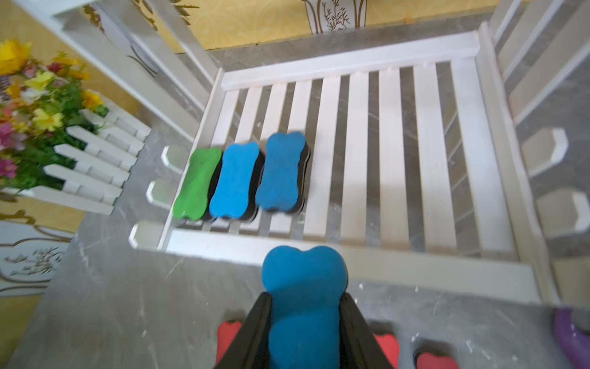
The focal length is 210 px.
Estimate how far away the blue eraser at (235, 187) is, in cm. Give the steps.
Physical size ≈ 6.7 cm
Edges: (231, 218), (242, 144)
Apparent size = √((242 − 231)² + (218 − 144)²) = 75 px
Distance = focal length × physical size ÷ apparent size = 210 × 6.7 ÷ 75 = 18.8 cm
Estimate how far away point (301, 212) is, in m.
0.185
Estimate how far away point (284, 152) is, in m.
0.184
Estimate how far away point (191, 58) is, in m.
0.231
